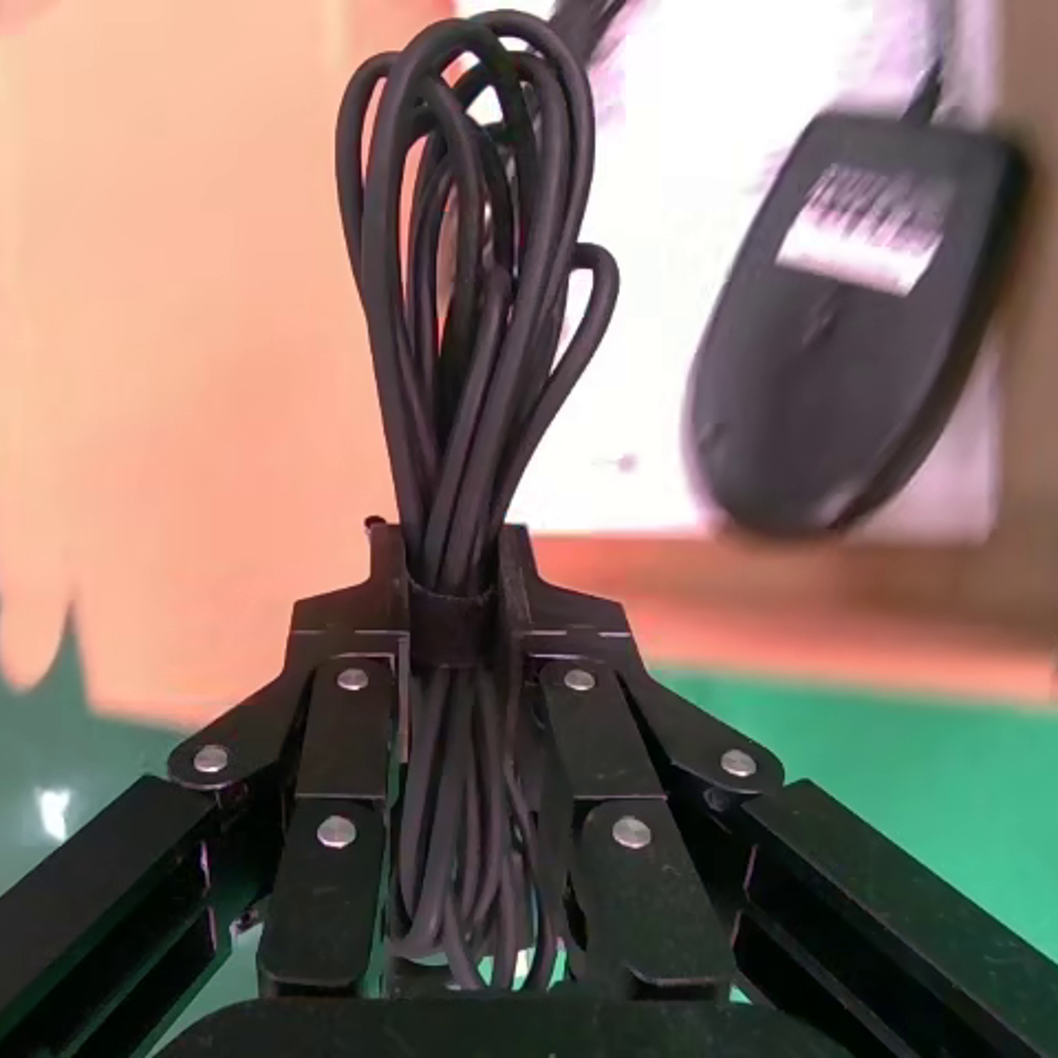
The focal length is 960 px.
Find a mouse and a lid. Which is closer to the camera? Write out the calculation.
Mouse: at (840, 331), depth ≈ 23.2 cm
Lid: at (168, 397), depth ≈ 40.3 cm
Compare the depths: 23.2 < 40.3
Closer to the camera: mouse
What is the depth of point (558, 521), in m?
0.320
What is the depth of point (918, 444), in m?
0.230
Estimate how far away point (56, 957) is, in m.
0.082
